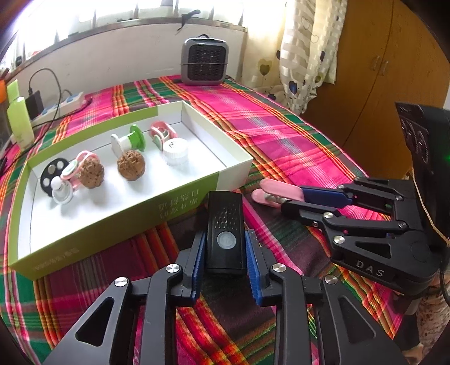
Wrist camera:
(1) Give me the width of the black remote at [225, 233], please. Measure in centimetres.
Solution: The black remote at [225, 233] is approximately 2.5 centimetres in width.
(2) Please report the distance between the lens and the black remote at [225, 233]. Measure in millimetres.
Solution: The estimated depth of the black remote at [225, 233] from the camera is 115 millimetres.
